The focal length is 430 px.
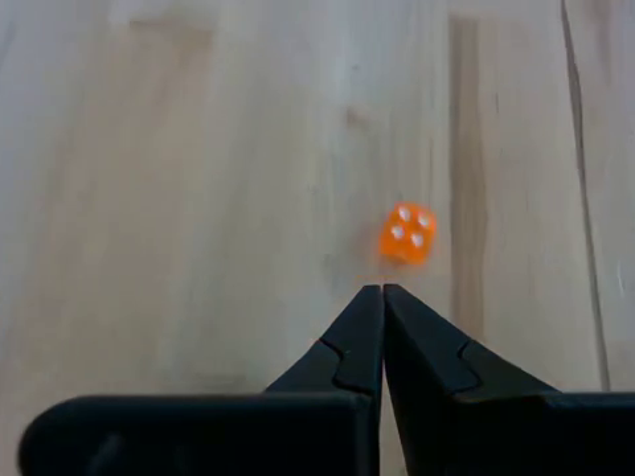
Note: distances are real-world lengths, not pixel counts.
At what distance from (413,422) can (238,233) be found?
0.287 feet

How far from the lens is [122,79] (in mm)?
166

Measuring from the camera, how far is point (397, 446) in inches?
4.76

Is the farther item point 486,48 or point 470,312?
point 486,48

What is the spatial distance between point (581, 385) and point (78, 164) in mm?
179

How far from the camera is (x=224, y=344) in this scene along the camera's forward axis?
133mm

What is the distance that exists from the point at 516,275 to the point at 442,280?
2.4 centimetres

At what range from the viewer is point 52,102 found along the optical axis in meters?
0.165

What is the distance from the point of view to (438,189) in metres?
0.144

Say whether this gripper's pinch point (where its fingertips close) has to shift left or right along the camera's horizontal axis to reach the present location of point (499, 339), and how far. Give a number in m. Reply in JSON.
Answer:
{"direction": "right", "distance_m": 0.037}

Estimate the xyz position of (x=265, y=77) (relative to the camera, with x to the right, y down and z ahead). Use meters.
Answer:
(-0.019, -0.060, 0.162)

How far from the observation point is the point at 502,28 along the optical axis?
0.163m

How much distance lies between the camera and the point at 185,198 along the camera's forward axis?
14.9cm

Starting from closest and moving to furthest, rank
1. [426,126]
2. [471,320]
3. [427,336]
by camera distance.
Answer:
[427,336], [471,320], [426,126]

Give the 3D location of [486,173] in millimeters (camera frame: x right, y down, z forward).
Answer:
(58, -22, 145)

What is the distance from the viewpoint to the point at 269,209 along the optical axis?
146 millimetres

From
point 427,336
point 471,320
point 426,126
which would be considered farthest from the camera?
point 426,126

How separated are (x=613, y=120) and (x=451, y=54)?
6.3 cm

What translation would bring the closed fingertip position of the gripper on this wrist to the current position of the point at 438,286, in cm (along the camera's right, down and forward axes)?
(2.0, -0.3, 2.6)

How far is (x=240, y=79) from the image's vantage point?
0.163 m

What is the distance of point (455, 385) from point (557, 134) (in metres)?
0.125

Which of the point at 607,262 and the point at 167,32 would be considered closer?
the point at 607,262

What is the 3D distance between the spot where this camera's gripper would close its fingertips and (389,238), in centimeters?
3.1

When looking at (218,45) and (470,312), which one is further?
(218,45)

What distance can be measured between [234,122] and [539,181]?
10.9 centimetres

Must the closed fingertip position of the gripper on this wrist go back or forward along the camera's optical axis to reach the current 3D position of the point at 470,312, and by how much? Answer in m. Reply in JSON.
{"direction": "forward", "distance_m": 0.023}

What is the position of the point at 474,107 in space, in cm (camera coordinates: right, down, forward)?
(5.7, -4.7, 15.3)
